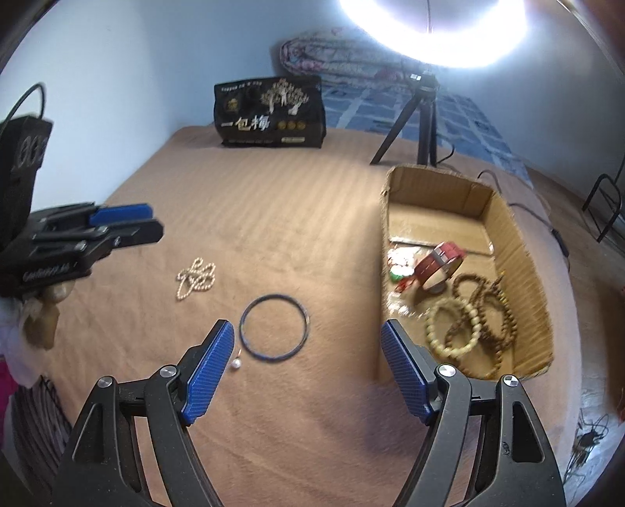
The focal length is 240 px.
The z-distance from the camera to the spot at pixel <416, 396> is 6.8 cm.
The camera depth at the black snack bag at <269, 113> is 41.7 cm.
Looking through the camera, the tripod at <422, 117> is about 28.0 cm away.
